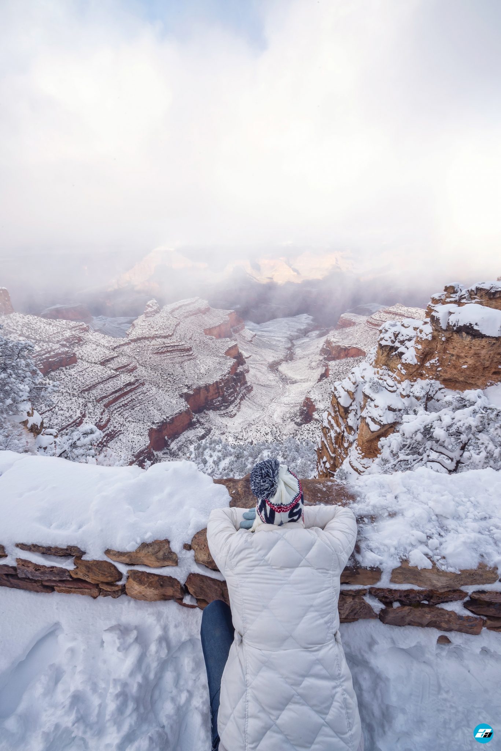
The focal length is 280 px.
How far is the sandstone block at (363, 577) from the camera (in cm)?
230.3
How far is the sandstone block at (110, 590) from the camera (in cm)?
252.1
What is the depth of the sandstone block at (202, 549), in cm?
240.8
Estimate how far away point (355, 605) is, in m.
2.381
